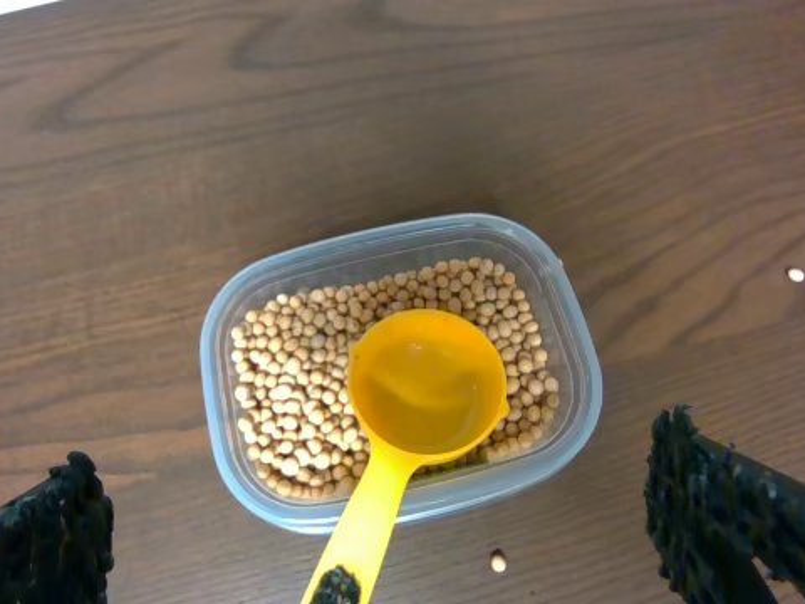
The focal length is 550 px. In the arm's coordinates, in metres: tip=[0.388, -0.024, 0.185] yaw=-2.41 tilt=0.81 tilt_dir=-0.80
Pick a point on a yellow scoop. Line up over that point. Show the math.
Yellow scoop: at (426, 383)
Spot straight below the gripper: (371, 509)
Offset right in the picture ≈ 0.023 m
Offset up in the picture ≈ 0.051 m
Picture right, in the arm's axes = (cos(yaw), sin(yaw)) = (cos(-2.41), sin(-2.41)) = (-0.744, -0.668)
Picture up, in the arm's axes = (-sin(yaw), cos(yaw)) = (0.668, -0.744)
Move = offset right · picture right + offset up · picture up = 0.023 · (-0.744, -0.668) + 0.051 · (0.668, -0.744) = (0.017, -0.053) m
Target = tip + move = (0.388, -0.024) + (0.017, -0.053) = (0.405, -0.077) m
Distance to move = √(0.017² + (-0.053)²) = 0.056 m
Lined up to begin with (within 0.02 m)? 0.056 ≥ 0.02, so no
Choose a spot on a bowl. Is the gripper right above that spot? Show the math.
Bowl: at (353, 259)
Spot straight below the gripper: (371, 509)
Offset right in the picture ≈ -0.009 m
Offset up in the picture ≈ 0.106 m
Picture right, in the arm's axes = (cos(yaw), sin(yaw)) = (cos(-2.41), sin(-2.41)) = (-0.744, -0.668)
Picture up, in the arm's axes = (-sin(yaw), cos(yaw)) = (0.668, -0.744)
Move = offset right · picture right + offset up · picture up = -0.009 · (-0.744, -0.668) + 0.106 · (0.668, -0.744) = (0.078, -0.073) m
Target = tip + move = (0.388, -0.024) + (0.078, -0.073) = (0.466, -0.097) m
Distance to move = √(0.078² + (-0.073)²) = 0.107 m
Lined up (within 0.02 m)? 0.107 ≥ 0.02, so no
